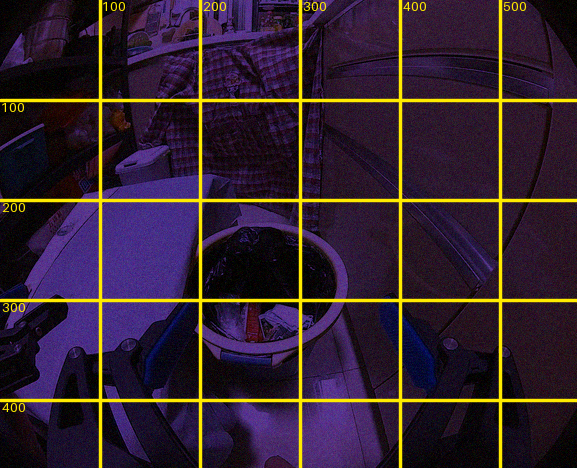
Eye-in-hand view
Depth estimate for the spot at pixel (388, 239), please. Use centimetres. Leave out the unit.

32.0

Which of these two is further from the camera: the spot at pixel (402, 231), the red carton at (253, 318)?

red carton at (253, 318)

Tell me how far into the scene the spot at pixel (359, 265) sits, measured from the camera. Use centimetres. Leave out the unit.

44.0

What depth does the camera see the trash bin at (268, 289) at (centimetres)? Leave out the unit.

48.3

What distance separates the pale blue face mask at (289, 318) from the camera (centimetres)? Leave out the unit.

46.9

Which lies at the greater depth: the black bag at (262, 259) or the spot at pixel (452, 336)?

black bag at (262, 259)

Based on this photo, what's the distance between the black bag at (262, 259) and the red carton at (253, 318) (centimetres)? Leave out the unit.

15.8

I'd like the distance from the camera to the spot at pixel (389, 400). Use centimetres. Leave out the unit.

28.3

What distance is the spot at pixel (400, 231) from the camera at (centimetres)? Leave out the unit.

28.5

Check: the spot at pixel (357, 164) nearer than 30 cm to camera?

no

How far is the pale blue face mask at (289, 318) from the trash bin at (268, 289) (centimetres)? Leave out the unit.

7.9

